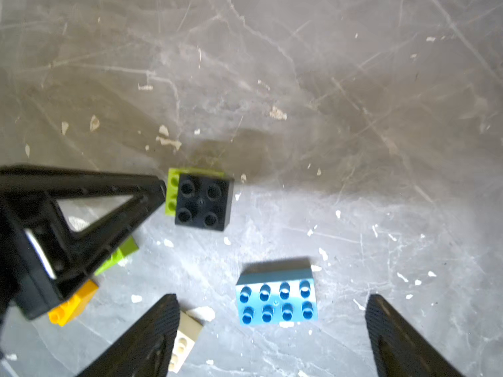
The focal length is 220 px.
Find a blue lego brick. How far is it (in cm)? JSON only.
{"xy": [275, 295], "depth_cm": 18.3}
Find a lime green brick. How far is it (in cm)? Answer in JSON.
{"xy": [168, 196], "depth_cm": 16.7}
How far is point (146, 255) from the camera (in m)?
0.209
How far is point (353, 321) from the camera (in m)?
0.198
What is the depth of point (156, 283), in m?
0.210
